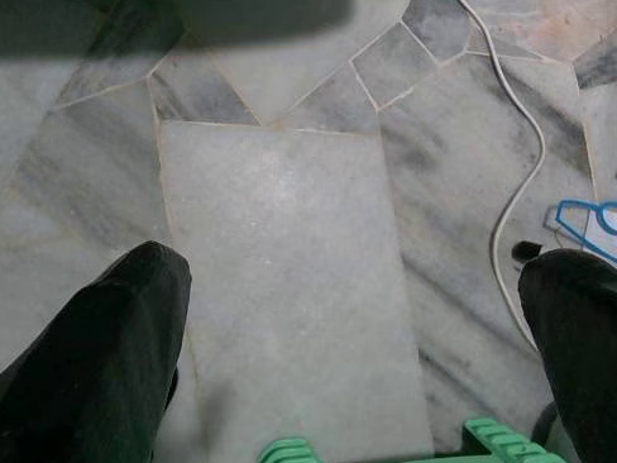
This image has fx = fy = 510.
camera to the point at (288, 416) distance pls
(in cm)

64.8cm

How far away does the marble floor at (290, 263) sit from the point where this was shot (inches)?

26.1in

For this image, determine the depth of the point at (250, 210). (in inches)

25.9in

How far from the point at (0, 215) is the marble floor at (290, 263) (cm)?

34.7cm

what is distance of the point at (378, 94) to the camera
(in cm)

69.6cm

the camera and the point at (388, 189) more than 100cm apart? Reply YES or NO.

NO

